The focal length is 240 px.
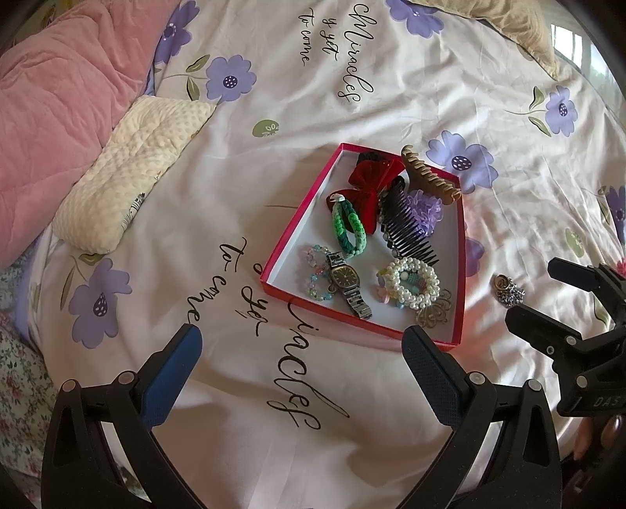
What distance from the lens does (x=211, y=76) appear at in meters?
0.46

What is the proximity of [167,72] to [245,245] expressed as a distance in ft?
1.92

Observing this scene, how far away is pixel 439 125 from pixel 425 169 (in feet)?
0.68

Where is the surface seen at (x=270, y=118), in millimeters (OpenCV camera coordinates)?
(-68, -297, 449)

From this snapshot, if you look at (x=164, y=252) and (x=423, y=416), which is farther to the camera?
(x=164, y=252)

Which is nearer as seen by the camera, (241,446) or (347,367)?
(241,446)

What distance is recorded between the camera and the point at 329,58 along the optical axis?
385 millimetres

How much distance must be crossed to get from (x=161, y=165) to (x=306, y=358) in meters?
0.44

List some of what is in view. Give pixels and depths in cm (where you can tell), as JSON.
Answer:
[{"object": "red bow", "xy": [372, 183], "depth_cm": 31.1}, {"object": "tan pillow", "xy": [504, 23]}, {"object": "watch", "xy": [346, 282], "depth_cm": 24.8}, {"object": "black comb", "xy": [407, 227], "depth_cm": 26.8}, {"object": "pearl bracelet", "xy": [411, 282]}, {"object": "red box", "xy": [291, 231], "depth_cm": 28.3}]

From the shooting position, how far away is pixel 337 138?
15.73 inches

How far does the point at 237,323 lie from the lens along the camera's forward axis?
207 millimetres

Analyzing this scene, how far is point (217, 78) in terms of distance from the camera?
0.46 meters

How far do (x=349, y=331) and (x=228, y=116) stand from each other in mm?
513

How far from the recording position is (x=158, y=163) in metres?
0.39

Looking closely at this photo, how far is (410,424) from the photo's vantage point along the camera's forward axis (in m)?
0.15

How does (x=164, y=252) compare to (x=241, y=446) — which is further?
(x=164, y=252)

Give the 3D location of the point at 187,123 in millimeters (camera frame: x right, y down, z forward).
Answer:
(-259, -304, 443)

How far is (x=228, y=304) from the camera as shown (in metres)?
0.24
